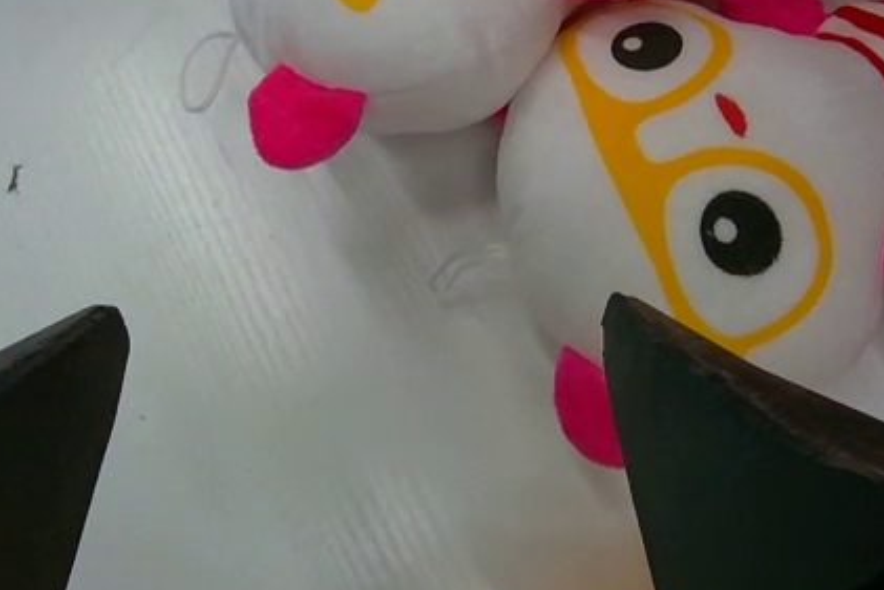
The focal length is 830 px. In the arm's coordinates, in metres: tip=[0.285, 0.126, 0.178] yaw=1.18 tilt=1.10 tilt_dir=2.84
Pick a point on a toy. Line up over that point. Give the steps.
Toy: pixel (738, 175)
Spot straight below the gripper: (455, 358)
Error right in the image ~ 0.083 m
Error up in the image ~ 0.041 m
Image right, in the arm's axes = (cos(yaw), sin(yaw)) = (cos(1.18), sin(1.18)) = (0.381, 0.925)
Image up, in the arm's axes = (-sin(yaw), cos(yaw)) = (-0.925, 0.381)
Move = error right * image right + error up * image up = 0.083 * (0.381, 0.925) + 0.041 * (-0.925, 0.381) = (-0.006, 0.092) m
Target = tip + move = (0.285, 0.126) + (-0.006, 0.092) = (0.279, 0.218) m
Length of the move = sqrt((-0.006)**2 + 0.092**2) = 0.092 m
Lined up to begin with (within 0.02 m)? 0.092 >= 0.02, so no
